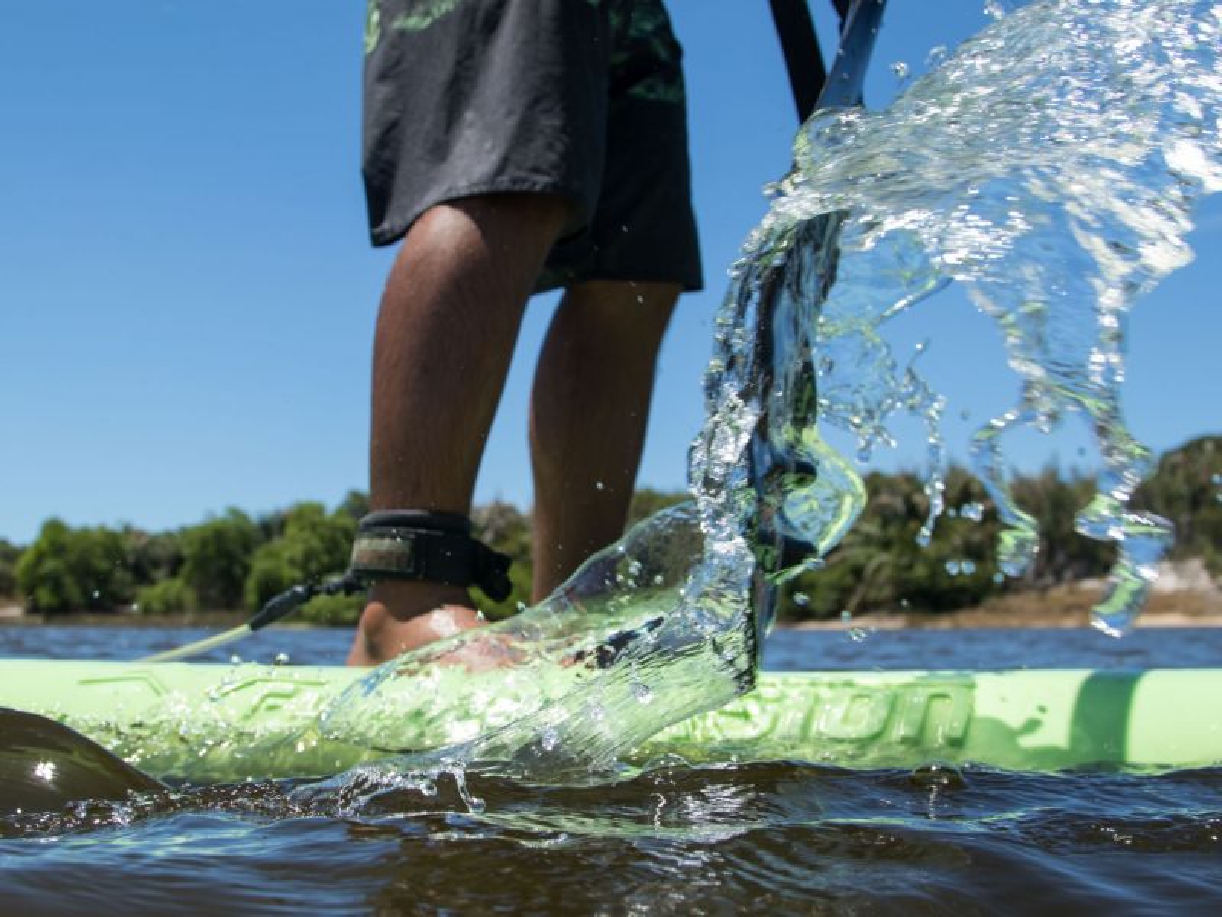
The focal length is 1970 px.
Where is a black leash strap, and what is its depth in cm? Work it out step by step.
Location: (405, 561)
Edges: (246, 622), (506, 555)
Apparent size = sqrt((506 - 246)^2 + (622 - 555)^2) = 268 px
True size ≈ 24.0 cm
Depth = focal length * true size / apparent size = 1970 * 24.0 / 268 = 176.4 cm
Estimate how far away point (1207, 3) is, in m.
1.617
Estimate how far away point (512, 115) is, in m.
1.792
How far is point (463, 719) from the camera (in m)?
1.643
